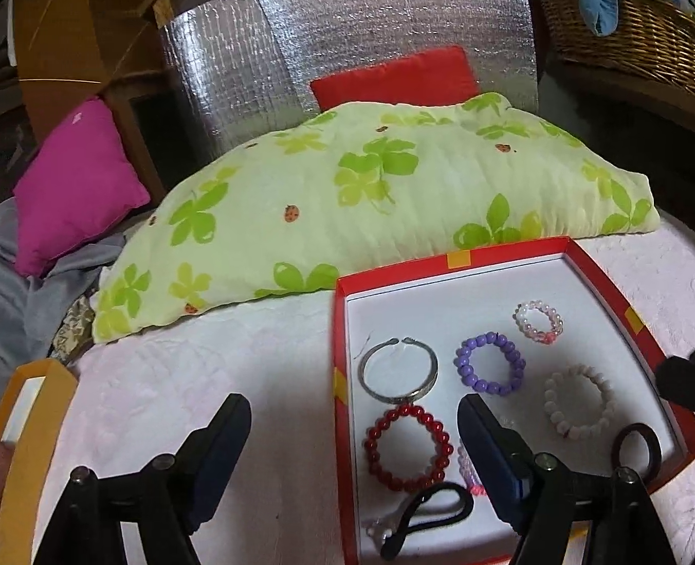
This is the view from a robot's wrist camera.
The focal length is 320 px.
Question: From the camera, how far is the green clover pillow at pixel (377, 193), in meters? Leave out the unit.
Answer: 0.330

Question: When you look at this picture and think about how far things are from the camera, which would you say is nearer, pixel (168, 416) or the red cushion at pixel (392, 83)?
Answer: pixel (168, 416)

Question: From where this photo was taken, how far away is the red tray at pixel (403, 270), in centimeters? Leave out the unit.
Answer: 31.6

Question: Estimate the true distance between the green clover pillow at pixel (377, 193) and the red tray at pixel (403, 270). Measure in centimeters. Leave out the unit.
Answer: 8.9

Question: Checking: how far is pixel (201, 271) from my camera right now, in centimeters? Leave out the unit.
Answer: 34.5

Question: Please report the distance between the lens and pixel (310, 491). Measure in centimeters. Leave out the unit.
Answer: 18.5

